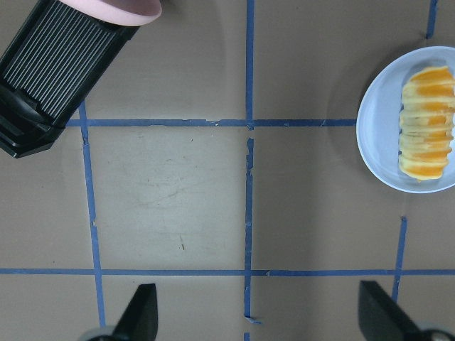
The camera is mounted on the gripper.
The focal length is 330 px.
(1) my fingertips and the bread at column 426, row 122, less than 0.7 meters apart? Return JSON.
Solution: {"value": true}
